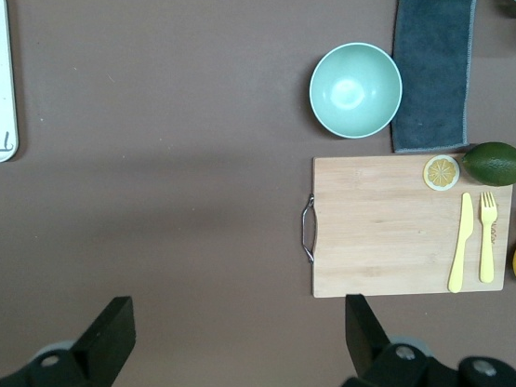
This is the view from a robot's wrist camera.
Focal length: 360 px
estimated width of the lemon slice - 5.9 centimetres
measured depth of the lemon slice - 57.0 centimetres
